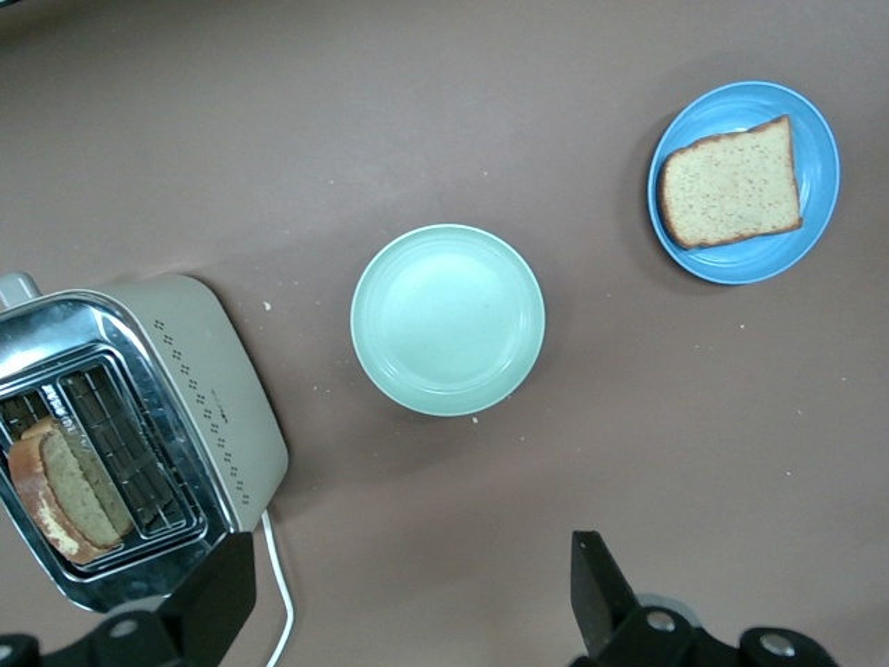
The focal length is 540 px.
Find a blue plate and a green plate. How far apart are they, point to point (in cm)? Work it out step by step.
Blue plate: pixel (821, 181), depth ≈ 54.7 cm
Green plate: pixel (447, 321), depth ≈ 56.6 cm
Gap across the image ≈ 41.0 cm
Depth gap = 56.6 - 54.7 = 1.9 cm
Distance = sqrt(gap across the image^2 + depth gap^2) = sqrt(41.0^2 + 1.9^2) = 41.0 cm
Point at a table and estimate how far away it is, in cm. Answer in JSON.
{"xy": [278, 125], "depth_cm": 52.8}
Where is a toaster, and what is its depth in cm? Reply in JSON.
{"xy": [134, 432], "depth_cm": 43.1}
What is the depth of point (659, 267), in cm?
57.4
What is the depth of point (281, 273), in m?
0.555
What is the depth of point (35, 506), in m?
0.352
